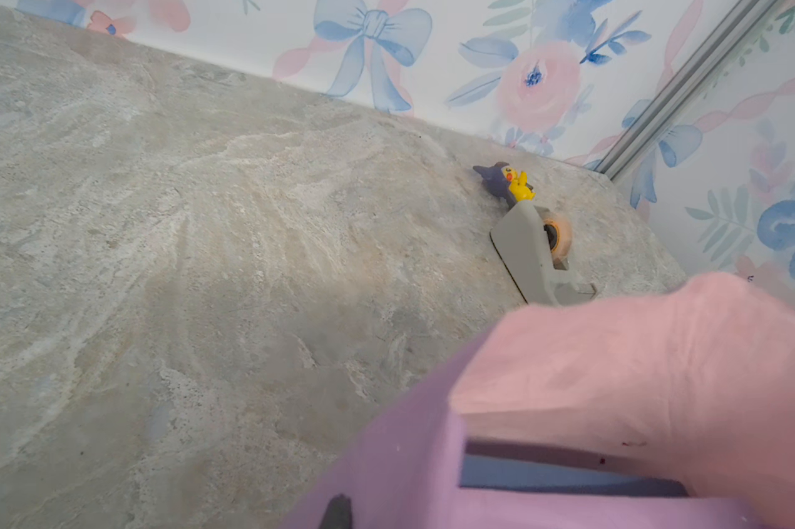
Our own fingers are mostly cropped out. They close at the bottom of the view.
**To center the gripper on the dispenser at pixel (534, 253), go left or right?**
right

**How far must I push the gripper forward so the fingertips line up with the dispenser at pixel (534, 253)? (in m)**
approx. 0.309 meters

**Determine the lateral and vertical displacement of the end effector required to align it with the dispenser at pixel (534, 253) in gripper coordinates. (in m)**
right by 0.156 meters, down by 0.075 meters

